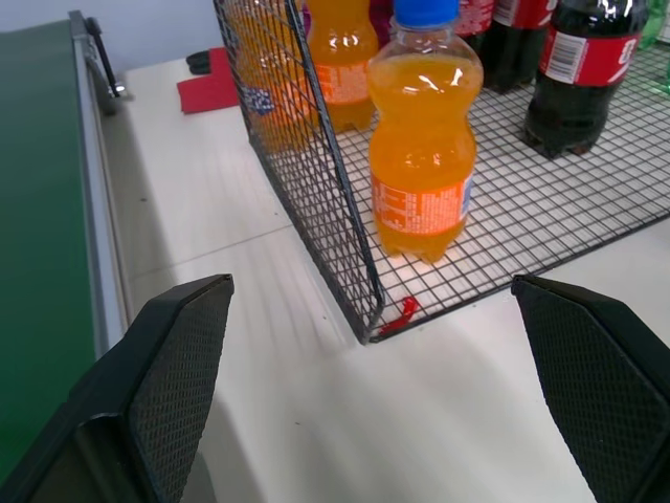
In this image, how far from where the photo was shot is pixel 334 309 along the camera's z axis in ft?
0.850

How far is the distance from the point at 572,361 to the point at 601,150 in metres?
0.344

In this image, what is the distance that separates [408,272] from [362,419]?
103 millimetres

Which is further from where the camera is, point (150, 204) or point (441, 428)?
point (150, 204)

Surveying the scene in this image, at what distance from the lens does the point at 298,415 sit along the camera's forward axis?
215 millimetres

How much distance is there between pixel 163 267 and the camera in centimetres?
29.8

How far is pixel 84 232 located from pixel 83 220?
0.011 m

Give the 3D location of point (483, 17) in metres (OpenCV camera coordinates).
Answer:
(0.125, -0.200, 0.348)

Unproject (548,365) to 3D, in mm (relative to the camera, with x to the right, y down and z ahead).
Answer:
(45, 24, 88)

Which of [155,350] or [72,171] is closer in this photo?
[155,350]

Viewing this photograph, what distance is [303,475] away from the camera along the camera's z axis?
19.5 centimetres

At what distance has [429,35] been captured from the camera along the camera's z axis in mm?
189

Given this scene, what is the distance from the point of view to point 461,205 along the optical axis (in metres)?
0.247

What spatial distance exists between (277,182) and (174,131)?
161mm

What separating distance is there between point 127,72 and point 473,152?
502 millimetres

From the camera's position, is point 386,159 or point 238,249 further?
point 238,249

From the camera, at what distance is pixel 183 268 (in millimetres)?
295

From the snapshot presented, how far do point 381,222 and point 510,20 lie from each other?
251 millimetres

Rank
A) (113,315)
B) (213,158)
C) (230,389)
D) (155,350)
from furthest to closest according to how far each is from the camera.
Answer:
(213,158), (230,389), (113,315), (155,350)

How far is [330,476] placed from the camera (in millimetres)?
194

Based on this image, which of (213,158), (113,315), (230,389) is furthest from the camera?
(213,158)

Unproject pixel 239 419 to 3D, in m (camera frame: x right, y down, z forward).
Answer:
(-0.050, 0.087, 0.216)

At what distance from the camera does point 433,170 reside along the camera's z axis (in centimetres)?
22.5
